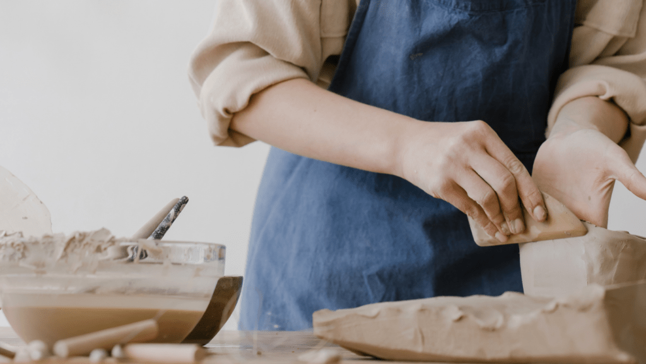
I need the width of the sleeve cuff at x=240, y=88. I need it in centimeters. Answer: 12 centimeters.
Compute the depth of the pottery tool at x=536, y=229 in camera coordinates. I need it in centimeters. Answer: 69 centimeters.
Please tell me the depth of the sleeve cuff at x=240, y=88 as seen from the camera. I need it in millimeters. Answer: 828 millimeters.
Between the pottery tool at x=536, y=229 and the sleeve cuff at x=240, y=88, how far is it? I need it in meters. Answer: 0.40 meters.
